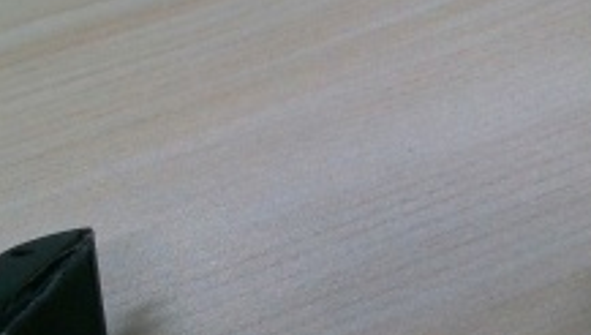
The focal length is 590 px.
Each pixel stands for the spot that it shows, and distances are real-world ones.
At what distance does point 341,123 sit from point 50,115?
59mm

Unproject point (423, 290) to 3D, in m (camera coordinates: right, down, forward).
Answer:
(0.022, 0.021, 0.099)

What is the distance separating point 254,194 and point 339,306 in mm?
27

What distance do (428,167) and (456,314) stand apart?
29 millimetres

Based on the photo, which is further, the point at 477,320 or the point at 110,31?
the point at 110,31

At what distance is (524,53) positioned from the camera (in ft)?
0.410

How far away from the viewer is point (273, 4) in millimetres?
137

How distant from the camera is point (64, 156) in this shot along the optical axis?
119mm

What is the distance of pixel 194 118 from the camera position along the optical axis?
0.399ft

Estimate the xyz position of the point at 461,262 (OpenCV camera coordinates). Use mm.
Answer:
(29, 17, 101)

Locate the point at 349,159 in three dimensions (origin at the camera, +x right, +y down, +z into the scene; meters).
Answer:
(0.011, -0.001, 0.114)

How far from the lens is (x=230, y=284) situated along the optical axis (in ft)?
0.337

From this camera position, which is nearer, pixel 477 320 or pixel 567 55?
pixel 477 320

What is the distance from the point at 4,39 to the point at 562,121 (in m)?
0.120

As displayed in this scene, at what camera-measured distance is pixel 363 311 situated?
0.322ft

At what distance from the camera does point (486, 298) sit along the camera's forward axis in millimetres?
98

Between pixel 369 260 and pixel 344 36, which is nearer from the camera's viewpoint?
pixel 369 260

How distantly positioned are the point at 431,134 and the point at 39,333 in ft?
0.253

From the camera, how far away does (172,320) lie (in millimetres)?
100

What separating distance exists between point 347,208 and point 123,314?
0.043m

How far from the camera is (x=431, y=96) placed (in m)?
0.121
